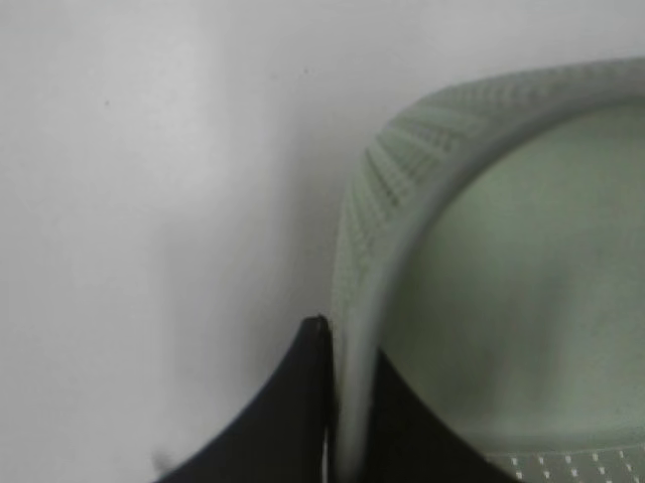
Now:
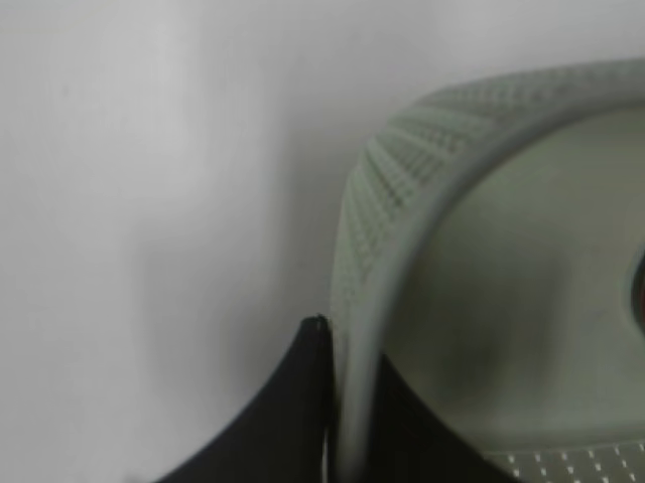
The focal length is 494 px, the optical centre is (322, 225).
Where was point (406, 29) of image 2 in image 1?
[396, 36]
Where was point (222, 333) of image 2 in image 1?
[240, 306]
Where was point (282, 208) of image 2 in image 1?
[292, 194]
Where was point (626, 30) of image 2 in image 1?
[589, 33]
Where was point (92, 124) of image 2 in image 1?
[128, 122]
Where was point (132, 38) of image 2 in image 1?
[163, 49]
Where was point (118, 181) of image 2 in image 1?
[150, 172]
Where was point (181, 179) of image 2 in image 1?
[204, 169]
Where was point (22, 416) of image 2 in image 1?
[65, 383]
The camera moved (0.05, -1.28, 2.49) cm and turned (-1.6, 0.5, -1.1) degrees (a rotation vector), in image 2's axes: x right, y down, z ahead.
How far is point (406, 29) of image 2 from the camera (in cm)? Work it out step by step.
In image 1: (396, 36)
Lens distortion: small
Corrected for the turn = (396, 36) rotated by (1.6, -0.5, 1.1) degrees = (396, 22)
Shift in x = 396 - 406 = -10 px
Pixels from centre = 396 - 322 = 74 px
Depth = (focal length * move right - pixels from centre * move ahead) / shift = (494 * 0.05 - 74 * 2.49) / (-10) = (24.7 - 184.26) / (-10) = -159.56 / (-10) = 16.0 cm
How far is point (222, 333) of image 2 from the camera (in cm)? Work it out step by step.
In image 1: (240, 306)
Lens distortion: small
Corrected for the turn = (240, 306) rotated by (1.6, -0.5, 1.1) degrees = (235, 290)
Shift in y = 290 - 333 = -43 px
Pixels from centre = 290 - 225 = 65 px
Depth = (focal length * move down - pixels from centre * move ahead) / shift = (494 * (-1.28) - 65 * 2.49) / (-43) = (-632.32 - 161.85) / (-43) = -794.17 / (-43) = 18.5 cm
